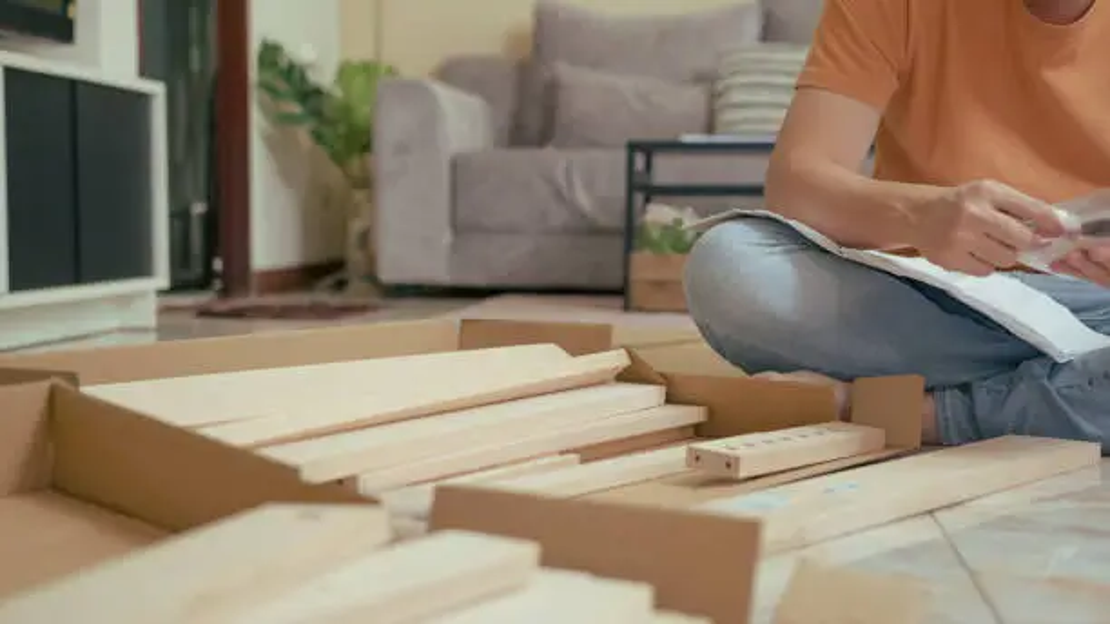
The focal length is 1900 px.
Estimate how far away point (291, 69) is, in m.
4.360
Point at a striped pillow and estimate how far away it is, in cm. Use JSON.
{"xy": [755, 87], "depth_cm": 429.6}
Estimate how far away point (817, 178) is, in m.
2.205
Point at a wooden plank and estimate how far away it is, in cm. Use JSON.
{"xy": [303, 385], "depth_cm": 204.7}
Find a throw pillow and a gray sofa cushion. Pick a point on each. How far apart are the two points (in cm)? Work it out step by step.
Throw pillow: pixel (623, 107), depth ≈ 448.3 cm
Gray sofa cushion: pixel (574, 189), depth ≈ 425.0 cm
Gap across the image ≈ 23.9 cm
Depth gap = 448.3 - 425.0 = 23.3 cm
Straight-line distance = √(gap across the image² + depth gap²) = √(23.9² + 23.3²) = 33.4 cm
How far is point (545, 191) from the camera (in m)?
4.259
